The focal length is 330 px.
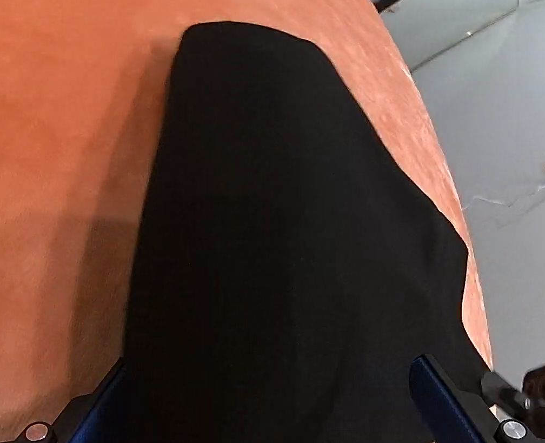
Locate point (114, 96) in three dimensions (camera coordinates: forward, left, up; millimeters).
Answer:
(150, 79, 66)

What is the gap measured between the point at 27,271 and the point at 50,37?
12.9 cm

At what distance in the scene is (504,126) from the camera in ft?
4.56

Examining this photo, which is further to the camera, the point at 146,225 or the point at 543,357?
the point at 543,357

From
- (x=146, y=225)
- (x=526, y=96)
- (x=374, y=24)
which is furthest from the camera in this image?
(x=526, y=96)

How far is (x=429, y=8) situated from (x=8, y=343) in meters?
2.89

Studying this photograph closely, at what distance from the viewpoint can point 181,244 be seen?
131 mm

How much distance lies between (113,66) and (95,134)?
0.168 feet

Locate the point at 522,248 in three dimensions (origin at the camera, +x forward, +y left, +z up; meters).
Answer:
(1.178, -1.095, -0.077)

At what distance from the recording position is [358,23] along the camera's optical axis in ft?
2.32

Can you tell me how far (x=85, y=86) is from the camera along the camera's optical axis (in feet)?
0.45

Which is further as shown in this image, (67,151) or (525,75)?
(525,75)

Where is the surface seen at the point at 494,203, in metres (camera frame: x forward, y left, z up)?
(1.334, -1.042, 0.120)

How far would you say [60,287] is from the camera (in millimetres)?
101

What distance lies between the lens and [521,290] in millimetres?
1127

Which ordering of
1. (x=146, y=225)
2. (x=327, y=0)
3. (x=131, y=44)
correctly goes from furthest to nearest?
(x=327, y=0) > (x=131, y=44) > (x=146, y=225)

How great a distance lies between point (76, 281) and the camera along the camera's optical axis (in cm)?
10.7

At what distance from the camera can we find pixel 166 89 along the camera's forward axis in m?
0.18

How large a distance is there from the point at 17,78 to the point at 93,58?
1.79 inches

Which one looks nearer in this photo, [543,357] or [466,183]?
[543,357]

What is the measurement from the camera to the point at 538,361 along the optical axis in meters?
0.97

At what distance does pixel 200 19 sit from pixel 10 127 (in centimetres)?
19.0

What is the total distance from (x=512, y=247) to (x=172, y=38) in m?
1.53
